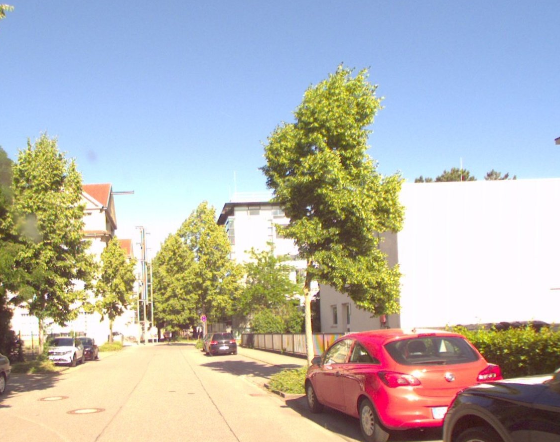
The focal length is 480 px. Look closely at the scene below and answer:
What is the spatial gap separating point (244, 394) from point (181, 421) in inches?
143

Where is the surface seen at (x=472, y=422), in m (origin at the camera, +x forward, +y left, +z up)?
(4.52, -1.66, -1.76)

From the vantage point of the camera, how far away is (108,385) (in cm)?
1310

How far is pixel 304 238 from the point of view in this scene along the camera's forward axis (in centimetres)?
1235

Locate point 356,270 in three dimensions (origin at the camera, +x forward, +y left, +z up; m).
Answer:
(12.31, -1.71, -1.18)

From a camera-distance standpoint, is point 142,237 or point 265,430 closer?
point 265,430

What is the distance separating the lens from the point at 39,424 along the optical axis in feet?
23.1

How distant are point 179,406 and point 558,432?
23.6ft

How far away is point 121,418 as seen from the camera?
7.59 metres

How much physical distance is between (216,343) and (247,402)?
19863 mm

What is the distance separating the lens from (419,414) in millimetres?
6271

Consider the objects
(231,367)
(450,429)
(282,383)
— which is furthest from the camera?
(231,367)

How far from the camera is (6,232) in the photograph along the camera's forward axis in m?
21.2

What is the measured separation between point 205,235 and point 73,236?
23431 mm

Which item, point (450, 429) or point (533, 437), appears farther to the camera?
point (450, 429)

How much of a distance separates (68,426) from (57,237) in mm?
14184

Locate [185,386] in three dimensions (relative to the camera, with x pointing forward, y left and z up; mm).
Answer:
(12502, 2533, -4369)

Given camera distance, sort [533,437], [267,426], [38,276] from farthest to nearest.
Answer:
1. [38,276]
2. [267,426]
3. [533,437]

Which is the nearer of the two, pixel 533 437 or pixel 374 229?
pixel 533 437

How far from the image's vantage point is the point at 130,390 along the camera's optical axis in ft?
37.6

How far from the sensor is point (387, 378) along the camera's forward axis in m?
6.15

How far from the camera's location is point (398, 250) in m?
26.0

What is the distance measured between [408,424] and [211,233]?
129 ft
